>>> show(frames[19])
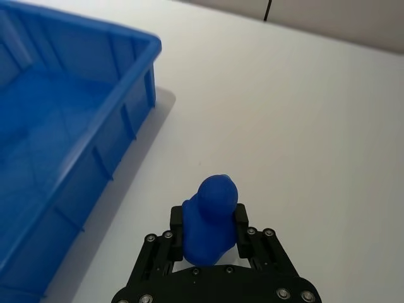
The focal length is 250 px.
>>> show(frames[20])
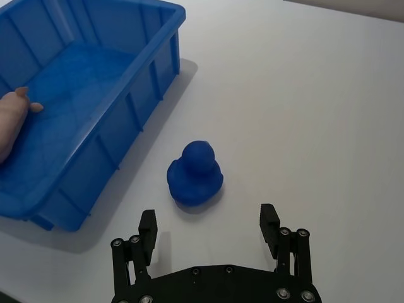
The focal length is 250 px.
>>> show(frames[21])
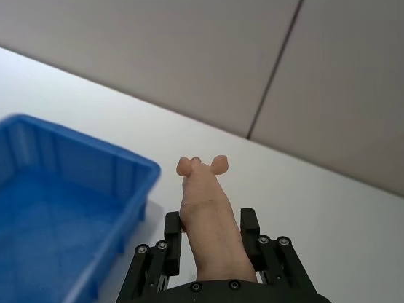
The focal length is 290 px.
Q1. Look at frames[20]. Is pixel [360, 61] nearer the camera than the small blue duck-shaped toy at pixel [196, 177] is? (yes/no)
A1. No

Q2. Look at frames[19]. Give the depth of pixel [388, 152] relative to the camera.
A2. I'd say 27.2 cm.

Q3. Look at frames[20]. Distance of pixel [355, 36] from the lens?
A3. It's roughly 36.1 cm from the lens.

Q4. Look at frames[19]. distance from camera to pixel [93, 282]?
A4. Maybe 18.0 cm.

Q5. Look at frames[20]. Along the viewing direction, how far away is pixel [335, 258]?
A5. About 19.5 cm.

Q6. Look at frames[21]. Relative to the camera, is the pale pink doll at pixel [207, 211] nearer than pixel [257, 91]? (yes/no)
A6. Yes

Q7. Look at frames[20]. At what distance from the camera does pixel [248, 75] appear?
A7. Close to 31.5 cm.

